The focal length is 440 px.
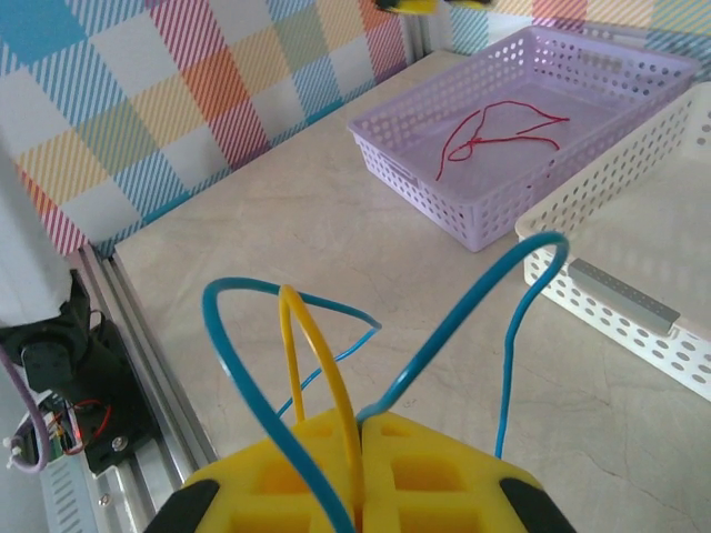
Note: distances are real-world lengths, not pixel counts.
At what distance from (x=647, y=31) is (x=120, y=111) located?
738 millimetres

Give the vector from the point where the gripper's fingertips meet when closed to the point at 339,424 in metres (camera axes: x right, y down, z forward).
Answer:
(-0.004, -0.006, -0.012)

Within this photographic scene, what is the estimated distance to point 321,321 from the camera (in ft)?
1.56

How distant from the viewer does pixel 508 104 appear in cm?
66.2

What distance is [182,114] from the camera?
0.70m

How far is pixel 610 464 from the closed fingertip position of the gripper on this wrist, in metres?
0.32

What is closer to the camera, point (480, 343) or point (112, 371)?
point (480, 343)

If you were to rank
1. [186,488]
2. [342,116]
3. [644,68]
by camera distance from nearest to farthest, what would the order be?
[186,488]
[644,68]
[342,116]

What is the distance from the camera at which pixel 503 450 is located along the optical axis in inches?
13.50

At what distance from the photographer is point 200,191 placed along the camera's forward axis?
78.0 centimetres

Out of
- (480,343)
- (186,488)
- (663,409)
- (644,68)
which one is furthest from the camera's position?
(644,68)

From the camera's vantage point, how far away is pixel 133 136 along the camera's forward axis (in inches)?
26.36

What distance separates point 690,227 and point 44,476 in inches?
27.23

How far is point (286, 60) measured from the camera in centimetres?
75.7

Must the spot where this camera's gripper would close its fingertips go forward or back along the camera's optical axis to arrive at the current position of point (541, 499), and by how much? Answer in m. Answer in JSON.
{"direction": "back", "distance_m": 0.035}

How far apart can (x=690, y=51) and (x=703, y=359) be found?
0.45 meters

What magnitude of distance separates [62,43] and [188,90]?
170 mm

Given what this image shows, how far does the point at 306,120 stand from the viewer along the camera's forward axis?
838mm

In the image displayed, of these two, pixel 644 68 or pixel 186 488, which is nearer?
pixel 186 488

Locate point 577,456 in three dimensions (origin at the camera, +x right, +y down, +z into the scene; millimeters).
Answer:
(172, 143, 327)

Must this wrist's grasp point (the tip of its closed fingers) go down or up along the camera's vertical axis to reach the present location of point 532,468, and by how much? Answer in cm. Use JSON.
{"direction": "down", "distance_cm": 11.7}

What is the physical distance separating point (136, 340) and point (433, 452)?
53.9cm

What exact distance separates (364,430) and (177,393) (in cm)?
44.0

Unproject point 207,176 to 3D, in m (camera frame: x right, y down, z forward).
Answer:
(-0.254, -0.163, 0.773)

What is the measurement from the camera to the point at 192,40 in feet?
2.14

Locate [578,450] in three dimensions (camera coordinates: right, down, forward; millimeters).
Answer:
(174, 139, 330)

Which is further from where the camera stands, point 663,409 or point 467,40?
point 467,40
